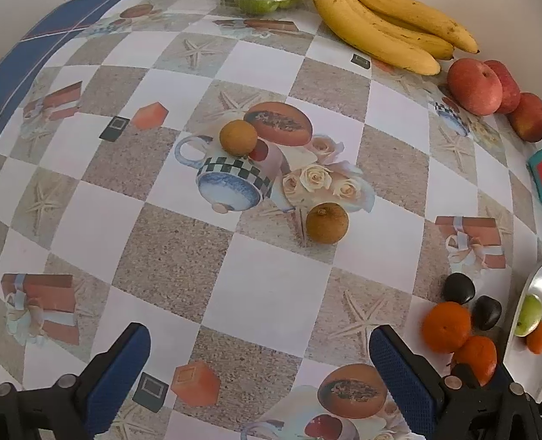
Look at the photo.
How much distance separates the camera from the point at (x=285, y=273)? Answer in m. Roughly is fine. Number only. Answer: 0.16
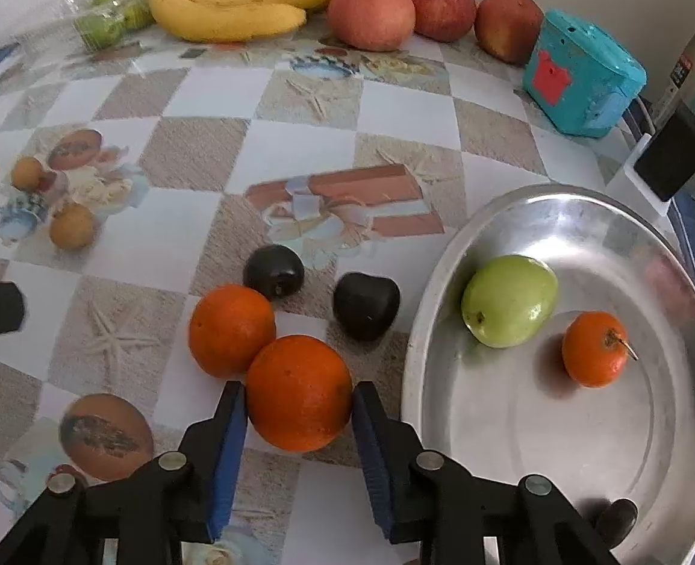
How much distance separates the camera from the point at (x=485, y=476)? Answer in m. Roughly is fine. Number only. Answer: 0.14
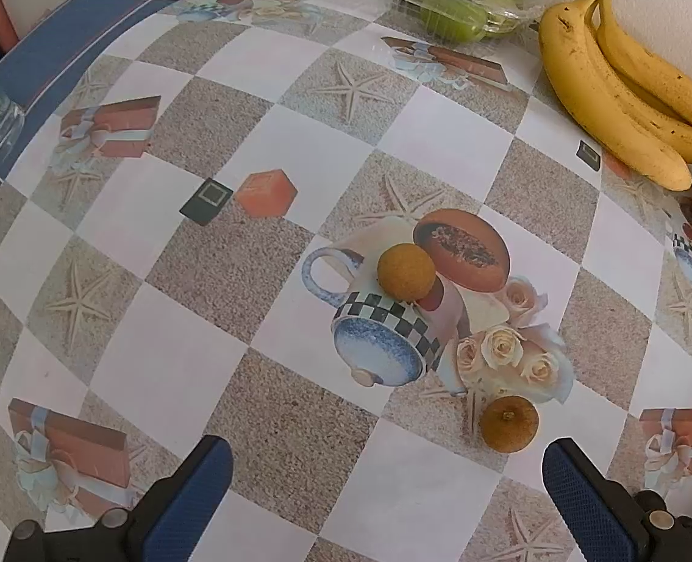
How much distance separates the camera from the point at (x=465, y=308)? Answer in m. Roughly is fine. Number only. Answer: 0.18
